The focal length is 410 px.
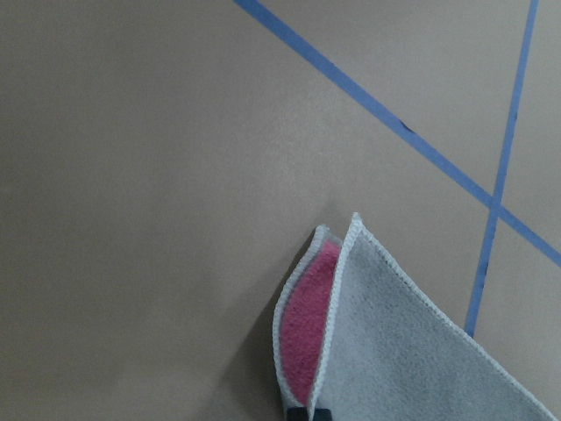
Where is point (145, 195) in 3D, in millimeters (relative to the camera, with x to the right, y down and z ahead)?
(-59, -7, 177)

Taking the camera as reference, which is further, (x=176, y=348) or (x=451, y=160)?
(x=451, y=160)

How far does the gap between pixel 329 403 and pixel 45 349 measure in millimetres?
129

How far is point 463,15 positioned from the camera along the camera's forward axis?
30.6cm

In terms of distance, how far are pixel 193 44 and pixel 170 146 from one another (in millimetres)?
53

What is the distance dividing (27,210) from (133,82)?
0.070 metres

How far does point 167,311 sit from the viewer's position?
0.577ft

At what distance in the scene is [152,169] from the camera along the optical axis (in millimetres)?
180

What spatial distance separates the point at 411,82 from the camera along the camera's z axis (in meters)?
0.269

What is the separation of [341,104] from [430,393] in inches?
6.91

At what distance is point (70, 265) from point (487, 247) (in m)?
0.261

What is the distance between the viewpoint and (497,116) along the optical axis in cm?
31.2

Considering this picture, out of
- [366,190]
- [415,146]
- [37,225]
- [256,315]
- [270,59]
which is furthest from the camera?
[415,146]

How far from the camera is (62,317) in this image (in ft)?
0.514

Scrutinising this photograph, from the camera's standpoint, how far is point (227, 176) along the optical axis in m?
0.197

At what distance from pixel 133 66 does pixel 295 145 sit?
0.087 metres

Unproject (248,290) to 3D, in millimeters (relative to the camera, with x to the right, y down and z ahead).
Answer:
(-15, 38, 195)

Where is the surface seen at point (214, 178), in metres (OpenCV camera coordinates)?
(-0.031, -0.016, 0.194)

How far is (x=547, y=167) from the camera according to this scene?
13.29 inches

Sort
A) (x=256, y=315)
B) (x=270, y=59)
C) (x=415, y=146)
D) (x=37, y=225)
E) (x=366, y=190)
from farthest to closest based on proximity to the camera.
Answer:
(x=415, y=146) > (x=366, y=190) > (x=270, y=59) > (x=256, y=315) > (x=37, y=225)

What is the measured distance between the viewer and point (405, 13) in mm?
274

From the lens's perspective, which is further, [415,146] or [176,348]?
[415,146]

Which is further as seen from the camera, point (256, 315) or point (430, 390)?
point (430, 390)
